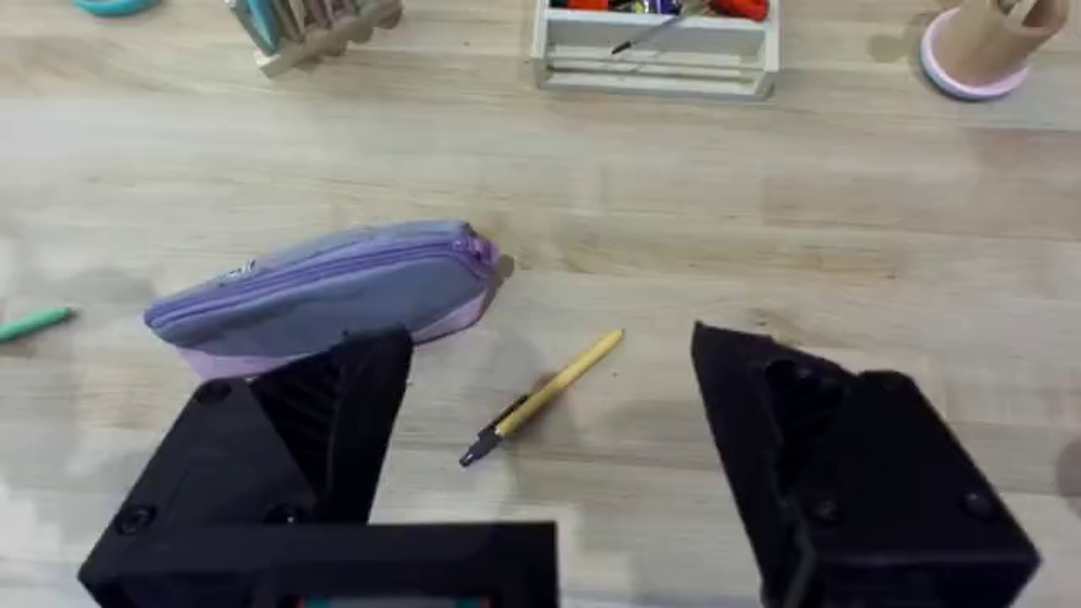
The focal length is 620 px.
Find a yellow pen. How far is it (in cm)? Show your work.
Position in the image: (541, 397)
Endpoints: (460, 463), (619, 330)
Apparent span = √((619 − 460)² + (463 − 330)²) = 207 px
True span ≈ 14.6 cm
Depth = focal length × true span / apparent span = 620 × 14.6 / 207 = 43.7 cm
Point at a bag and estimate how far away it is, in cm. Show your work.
Position in the image: (330, 287)
Endpoints: (153, 331), (499, 264)
Apparent span = √((499 − 153)² + (331 − 264)²) = 352 px
True span ≈ 21.9 cm
Depth = focal length × true span / apparent span = 620 × 21.9 / 352 = 38.6 cm
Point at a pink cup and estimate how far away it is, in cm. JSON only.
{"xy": [980, 43], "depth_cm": 44.2}
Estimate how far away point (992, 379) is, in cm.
43.4
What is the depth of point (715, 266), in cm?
46.1
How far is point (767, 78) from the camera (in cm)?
46.2
